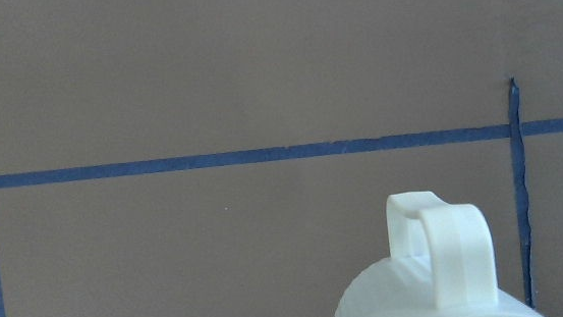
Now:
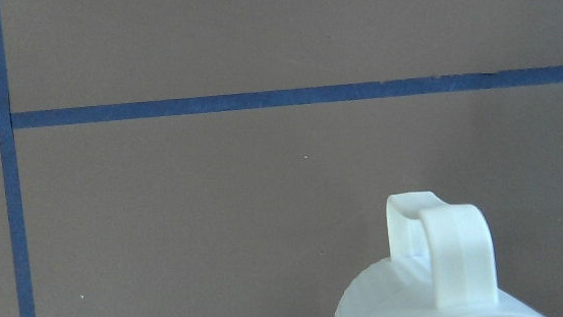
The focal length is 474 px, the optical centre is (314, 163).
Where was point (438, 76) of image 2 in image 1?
[332, 142]
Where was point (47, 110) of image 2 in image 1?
[14, 174]
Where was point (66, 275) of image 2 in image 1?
[33, 308]
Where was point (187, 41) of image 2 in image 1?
[126, 116]
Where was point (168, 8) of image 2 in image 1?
[110, 89]
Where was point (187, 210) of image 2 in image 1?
[130, 254]
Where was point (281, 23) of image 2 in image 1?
[202, 100]
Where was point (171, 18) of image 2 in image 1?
[113, 97]
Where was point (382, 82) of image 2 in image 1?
[286, 146]
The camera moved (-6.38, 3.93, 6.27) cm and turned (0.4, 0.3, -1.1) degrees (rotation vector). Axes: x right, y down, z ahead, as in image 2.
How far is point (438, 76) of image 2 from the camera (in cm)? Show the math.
In image 1: (332, 142)
Lens distortion: small
Corrected for the turn = (332, 142) rotated by (-0.4, -0.3, 1.1) degrees = (330, 146)
Parallax in x = 330 - 438 = -108 px
Pixels from centre = 330 - 314 = 16 px
Depth = (focal length * move right - pixels from centre * move ahead) / parallax = (474 * (-6.38) - 16 * 6.27) / (-108) = (-3024.12 - 100.32) / (-108) = -3124.44 / (-108) = 28.9 cm
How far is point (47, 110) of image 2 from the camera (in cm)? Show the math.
In image 1: (14, 174)
Lens distortion: small
Corrected for the turn = (14, 174) rotated by (-0.4, -0.3, 1.1) degrees = (10, 172)
Parallax in y = 172 - 110 = 62 px
Pixels from centre = 172 - 163 = 9 px
Depth = (focal length * move down - pixels from centre * move ahead) / parallax = (474 * 3.93 - 9 * 6.27) / 62 = (1862.82 - 56.43) / 62 = 1806.39 / 62 = 29.1 cm
